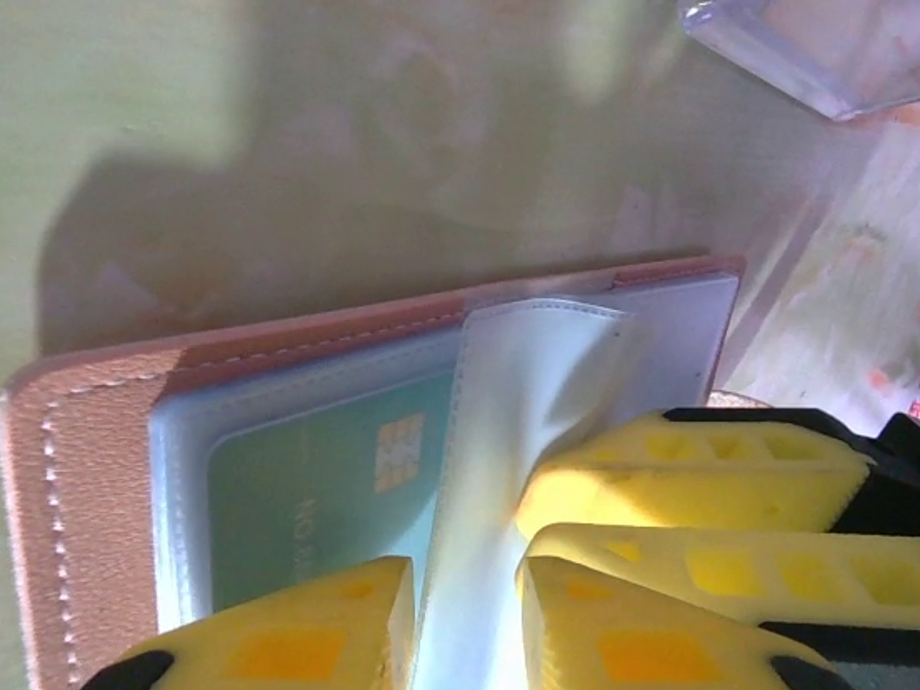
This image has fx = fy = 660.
the card holder at (85, 495) L-R distance from jaws: Left: 4.2 centimetres.
Tool tip up/down in camera frame to the card holder at (85, 495): Up.
